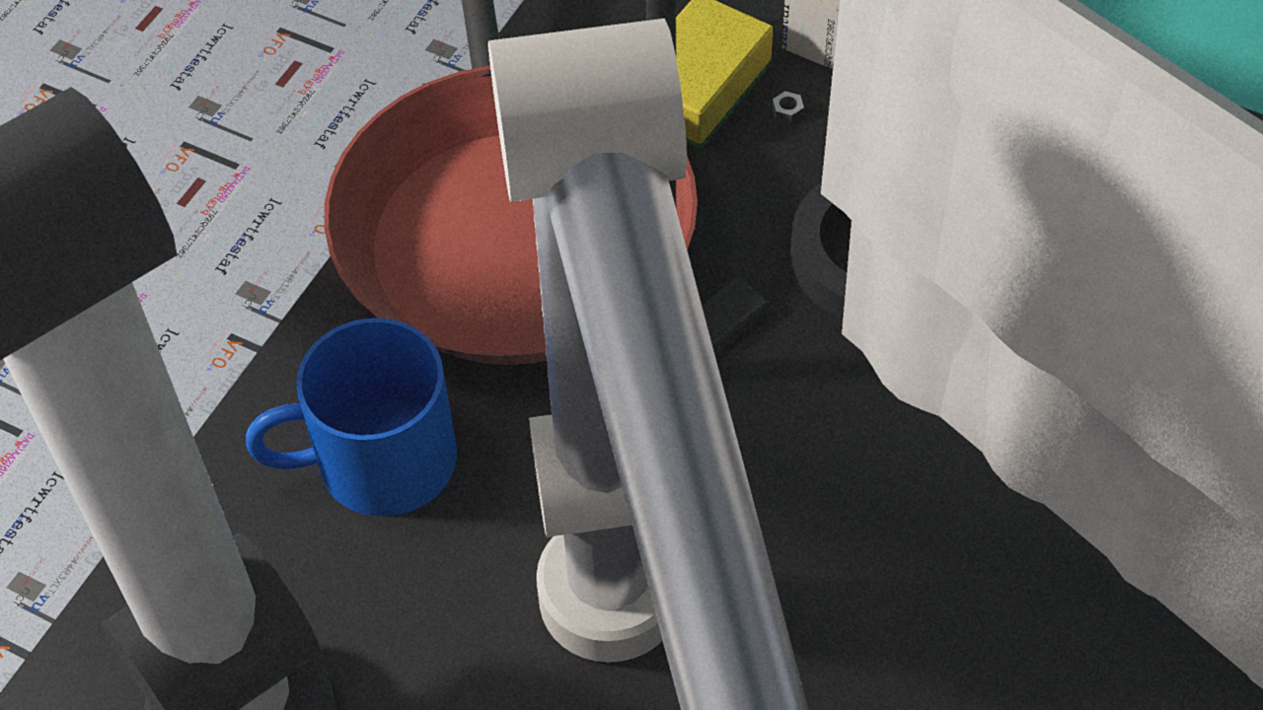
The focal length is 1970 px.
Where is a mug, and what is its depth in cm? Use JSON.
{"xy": [369, 399], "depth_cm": 122.6}
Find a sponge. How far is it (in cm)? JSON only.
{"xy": [717, 64], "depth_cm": 133.6}
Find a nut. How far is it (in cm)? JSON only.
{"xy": [787, 102], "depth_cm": 136.3}
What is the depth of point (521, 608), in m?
1.150
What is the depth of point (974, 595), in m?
1.149
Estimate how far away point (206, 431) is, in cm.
122.3
